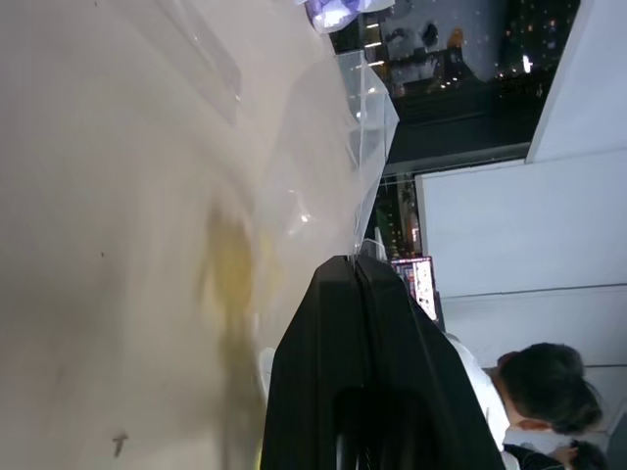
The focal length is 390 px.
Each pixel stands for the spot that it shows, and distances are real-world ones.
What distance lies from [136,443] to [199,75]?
0.173m

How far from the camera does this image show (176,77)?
0.596 ft

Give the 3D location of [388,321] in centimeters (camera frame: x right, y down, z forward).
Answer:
(1.3, 1.5, 6.6)

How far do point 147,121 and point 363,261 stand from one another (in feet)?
0.396

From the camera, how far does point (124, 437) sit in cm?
13.5

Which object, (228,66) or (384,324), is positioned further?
(228,66)

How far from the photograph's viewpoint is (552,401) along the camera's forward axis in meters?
0.890

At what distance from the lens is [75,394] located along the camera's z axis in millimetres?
119

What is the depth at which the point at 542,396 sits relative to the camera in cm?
89.7

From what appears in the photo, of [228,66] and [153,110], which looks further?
[228,66]

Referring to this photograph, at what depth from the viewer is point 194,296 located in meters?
0.185

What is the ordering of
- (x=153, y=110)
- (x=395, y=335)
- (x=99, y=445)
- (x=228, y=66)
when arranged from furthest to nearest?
(x=228, y=66) → (x=153, y=110) → (x=99, y=445) → (x=395, y=335)

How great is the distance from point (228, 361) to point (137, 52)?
15.8cm

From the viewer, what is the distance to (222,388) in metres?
0.204

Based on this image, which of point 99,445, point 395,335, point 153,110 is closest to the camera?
point 395,335

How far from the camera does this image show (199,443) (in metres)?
0.180

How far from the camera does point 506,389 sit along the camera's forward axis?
937 millimetres

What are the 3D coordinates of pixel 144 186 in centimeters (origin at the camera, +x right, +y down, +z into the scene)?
(-6.9, -2.1, 15.5)

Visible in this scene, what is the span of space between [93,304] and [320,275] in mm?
91

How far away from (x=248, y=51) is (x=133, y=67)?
13.1 cm

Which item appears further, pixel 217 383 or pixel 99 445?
pixel 217 383

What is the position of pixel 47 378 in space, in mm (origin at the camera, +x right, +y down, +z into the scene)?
(-78, 42, 111)

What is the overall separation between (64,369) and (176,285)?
0.202 feet
